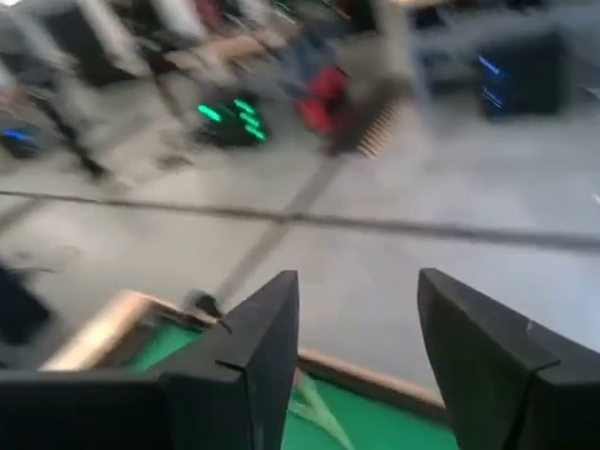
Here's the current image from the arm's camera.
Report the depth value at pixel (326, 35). 340.7 cm.
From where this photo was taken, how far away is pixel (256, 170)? 319.1 cm.
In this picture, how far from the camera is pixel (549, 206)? 182.9 cm.
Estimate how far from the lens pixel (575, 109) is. 235.4 cm.
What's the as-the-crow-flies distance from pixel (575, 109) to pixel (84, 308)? 315.3 cm.
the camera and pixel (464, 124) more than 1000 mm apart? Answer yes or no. Yes.
